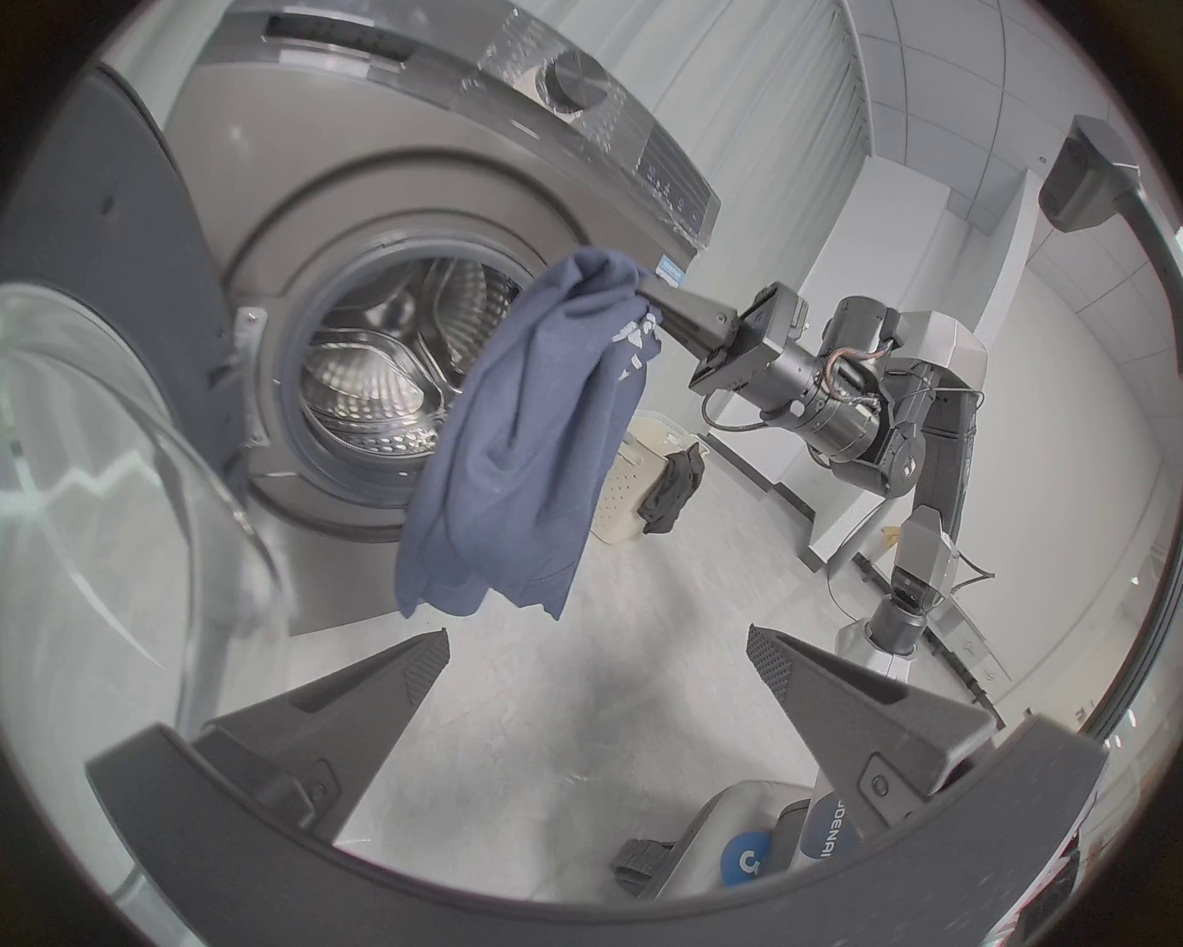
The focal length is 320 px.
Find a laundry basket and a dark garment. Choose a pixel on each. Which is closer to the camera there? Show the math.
Laundry basket: pixel (610, 528), depth ≈ 94.2 cm
Dark garment: pixel (679, 481), depth ≈ 82.3 cm
Compare the depths: 82.3 < 94.2
Answer: dark garment
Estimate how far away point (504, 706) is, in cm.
48.2
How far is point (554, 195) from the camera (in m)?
0.24
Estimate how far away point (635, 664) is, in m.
0.68
